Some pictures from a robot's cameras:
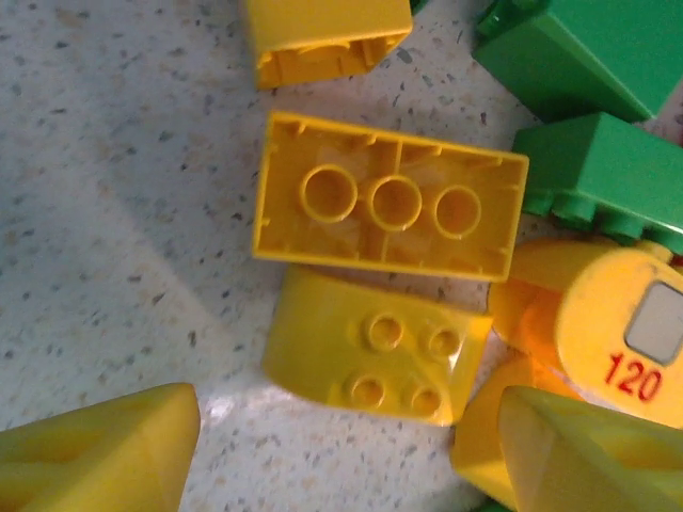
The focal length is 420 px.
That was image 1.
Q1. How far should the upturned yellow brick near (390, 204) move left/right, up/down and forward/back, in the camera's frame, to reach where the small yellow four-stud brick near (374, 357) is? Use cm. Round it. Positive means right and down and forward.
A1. +0, +4, +0

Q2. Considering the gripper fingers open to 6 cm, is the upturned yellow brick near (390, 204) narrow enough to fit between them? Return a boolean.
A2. True

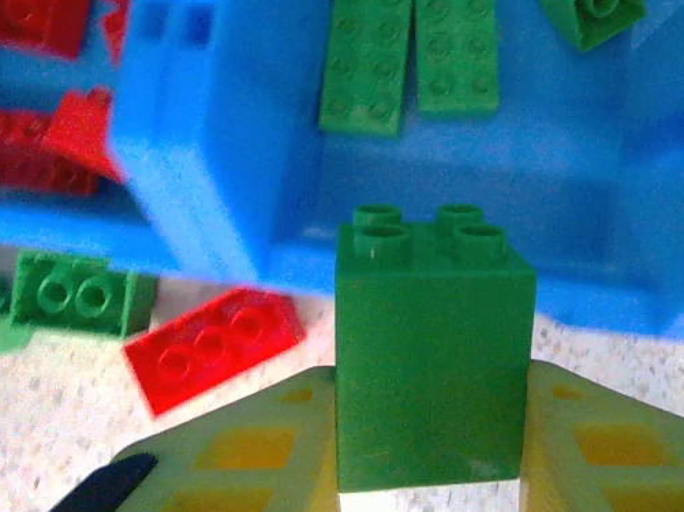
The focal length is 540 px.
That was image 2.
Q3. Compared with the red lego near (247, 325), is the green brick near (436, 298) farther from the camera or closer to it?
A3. closer

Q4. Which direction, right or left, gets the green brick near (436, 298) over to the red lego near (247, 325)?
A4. left

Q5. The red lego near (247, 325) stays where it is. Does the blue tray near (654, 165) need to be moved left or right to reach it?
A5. left

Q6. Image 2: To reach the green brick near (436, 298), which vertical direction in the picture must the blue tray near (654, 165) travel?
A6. down

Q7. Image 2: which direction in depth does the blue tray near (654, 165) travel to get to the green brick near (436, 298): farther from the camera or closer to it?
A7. closer

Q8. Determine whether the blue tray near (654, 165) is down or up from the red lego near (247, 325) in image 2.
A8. up

